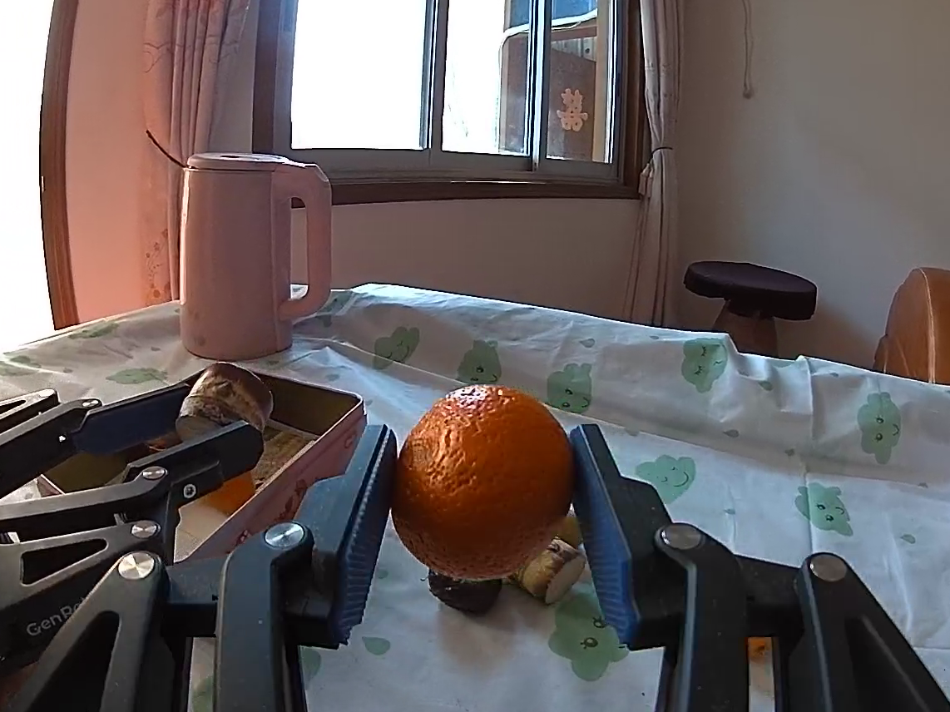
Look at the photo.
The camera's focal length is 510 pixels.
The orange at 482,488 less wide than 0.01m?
No.
